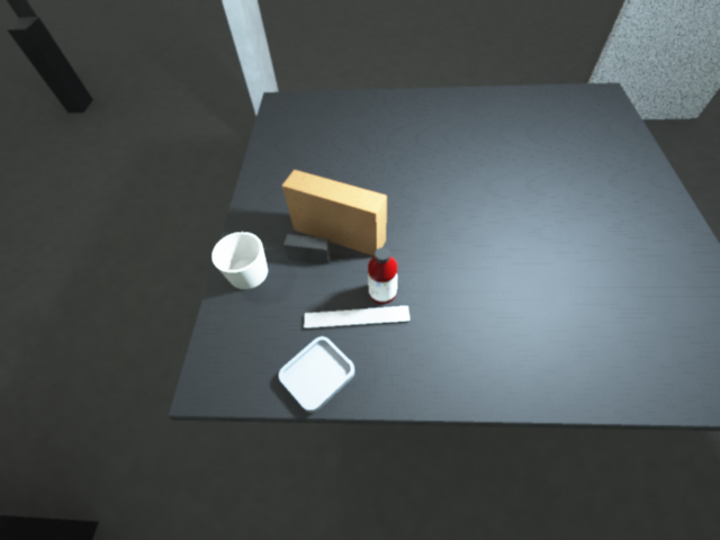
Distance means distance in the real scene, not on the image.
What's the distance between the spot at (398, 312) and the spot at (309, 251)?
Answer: 24.9 centimetres
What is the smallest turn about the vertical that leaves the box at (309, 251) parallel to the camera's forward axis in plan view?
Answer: 76 degrees
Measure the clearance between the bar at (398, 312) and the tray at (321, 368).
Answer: 3.0 centimetres
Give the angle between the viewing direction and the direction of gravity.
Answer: 35 degrees
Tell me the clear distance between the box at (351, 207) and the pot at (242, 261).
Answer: 10.9 centimetres
